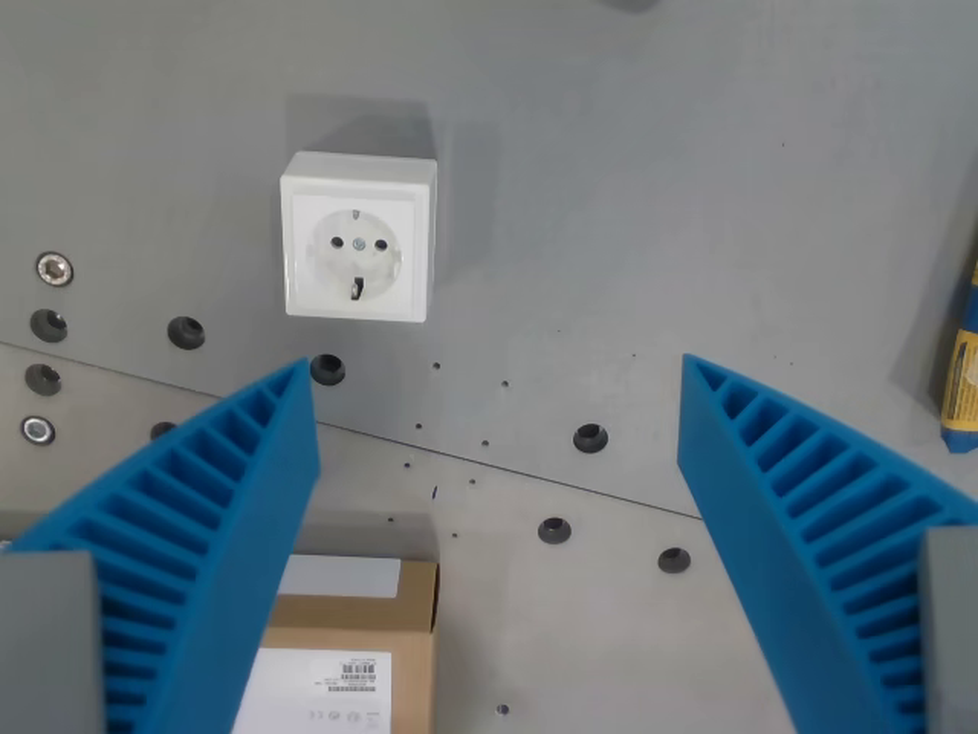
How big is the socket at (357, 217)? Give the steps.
True span ≈ 7.1 cm
Opposite edges: (353, 317), (360, 156)
Span in pixels = √((360 − 353)² + (317 − 156)²) = 161 px
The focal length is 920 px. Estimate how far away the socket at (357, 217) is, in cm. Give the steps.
Distance from the camera = focal length × true span ÷ span in pixels = 920 × 7.1 ÷ 161 = 40.6 cm
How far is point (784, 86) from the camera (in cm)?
40.5
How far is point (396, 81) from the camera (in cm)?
40.4
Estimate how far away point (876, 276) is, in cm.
44.5
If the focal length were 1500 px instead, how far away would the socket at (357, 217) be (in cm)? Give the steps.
Distance from the camera = focal length × true span ÷ span in pixels = 1500 × 7.1 ÷ 161 = 66.1 cm
